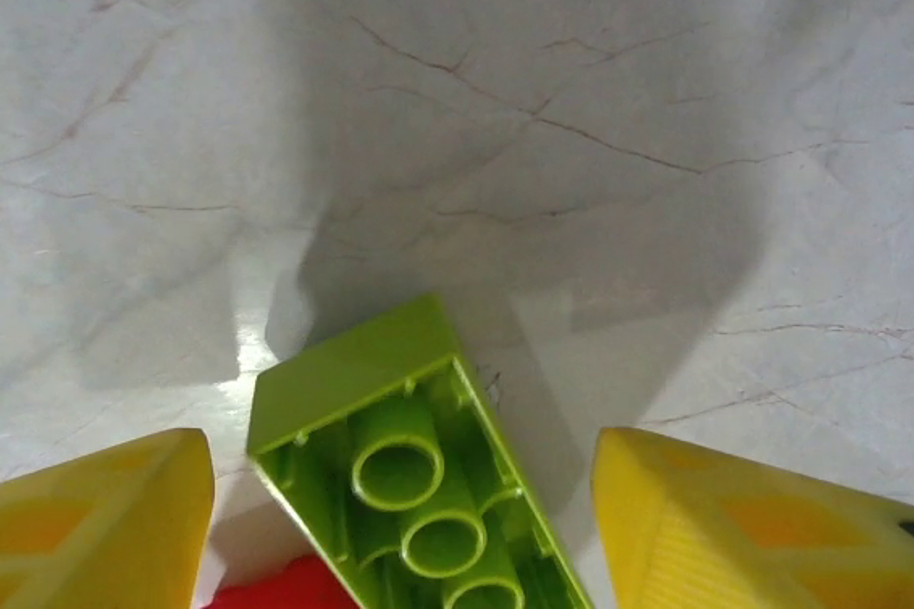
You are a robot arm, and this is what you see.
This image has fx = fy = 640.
Suppose the photo is turned upside down. Does the lime-green lego at (378, 440) end up nearer the top than the red lego at (306, 585)?
No

If this photo were flipped left-to-right, on which side would the red lego at (306, 585) appear, left or right?
Right

